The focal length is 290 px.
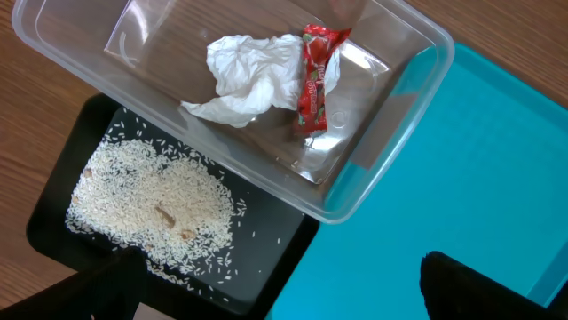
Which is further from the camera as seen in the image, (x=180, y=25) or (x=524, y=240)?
(x=524, y=240)

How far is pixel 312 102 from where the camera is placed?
259 mm

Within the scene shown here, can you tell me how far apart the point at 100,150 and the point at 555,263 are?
1.842ft

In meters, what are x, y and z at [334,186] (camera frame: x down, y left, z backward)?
(0.028, -0.055, -0.328)

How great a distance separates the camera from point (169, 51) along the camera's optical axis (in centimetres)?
31.5

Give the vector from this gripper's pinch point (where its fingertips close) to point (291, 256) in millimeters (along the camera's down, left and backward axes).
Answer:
(81, -8, -252)

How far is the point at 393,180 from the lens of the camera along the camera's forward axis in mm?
339

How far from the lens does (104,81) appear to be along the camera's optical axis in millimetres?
238

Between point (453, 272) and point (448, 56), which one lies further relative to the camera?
point (448, 56)

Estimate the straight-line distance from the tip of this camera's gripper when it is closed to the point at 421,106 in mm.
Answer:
195

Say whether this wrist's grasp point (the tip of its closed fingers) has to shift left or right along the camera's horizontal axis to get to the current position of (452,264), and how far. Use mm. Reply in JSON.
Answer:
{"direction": "right", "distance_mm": 48}

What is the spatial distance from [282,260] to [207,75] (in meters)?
0.23

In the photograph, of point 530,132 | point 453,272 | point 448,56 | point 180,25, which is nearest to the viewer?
point 453,272

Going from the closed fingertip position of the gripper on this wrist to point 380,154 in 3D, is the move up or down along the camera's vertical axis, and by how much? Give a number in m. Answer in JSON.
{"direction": "up", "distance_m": 0.039}

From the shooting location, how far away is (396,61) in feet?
1.04

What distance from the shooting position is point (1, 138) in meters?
0.33

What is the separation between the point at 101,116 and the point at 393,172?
0.33 m

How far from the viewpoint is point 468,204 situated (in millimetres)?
345

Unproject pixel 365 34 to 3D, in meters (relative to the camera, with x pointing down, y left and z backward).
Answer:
(-0.135, -0.085, -0.307)

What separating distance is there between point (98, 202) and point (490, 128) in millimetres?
466

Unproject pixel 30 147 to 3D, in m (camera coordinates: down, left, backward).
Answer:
(-0.016, 0.293, -0.328)

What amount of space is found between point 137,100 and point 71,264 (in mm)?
211

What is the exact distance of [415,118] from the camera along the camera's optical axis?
23.5cm

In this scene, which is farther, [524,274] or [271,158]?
[524,274]

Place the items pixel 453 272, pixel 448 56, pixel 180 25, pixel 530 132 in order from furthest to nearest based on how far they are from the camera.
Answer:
pixel 530 132 → pixel 180 25 → pixel 448 56 → pixel 453 272

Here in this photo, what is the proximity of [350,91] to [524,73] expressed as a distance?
20.4 centimetres

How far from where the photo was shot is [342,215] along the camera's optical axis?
9.58 inches
